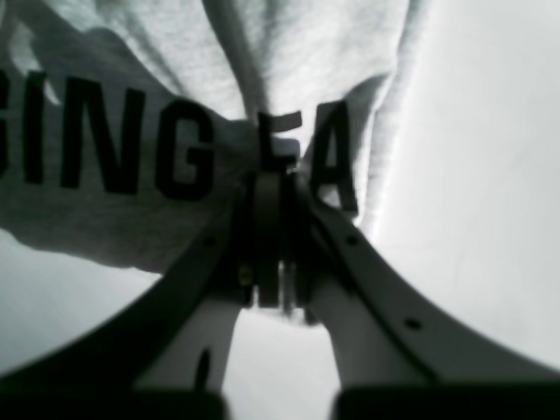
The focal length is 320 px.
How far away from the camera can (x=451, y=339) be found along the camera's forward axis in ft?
0.18

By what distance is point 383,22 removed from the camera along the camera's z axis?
0.12 metres

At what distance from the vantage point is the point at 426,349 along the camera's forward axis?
5.1 cm

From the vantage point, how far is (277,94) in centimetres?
11.4

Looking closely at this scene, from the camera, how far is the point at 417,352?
0.05m

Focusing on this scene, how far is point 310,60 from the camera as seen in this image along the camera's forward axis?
116mm

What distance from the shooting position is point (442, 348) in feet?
0.17

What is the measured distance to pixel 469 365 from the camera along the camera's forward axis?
49 millimetres
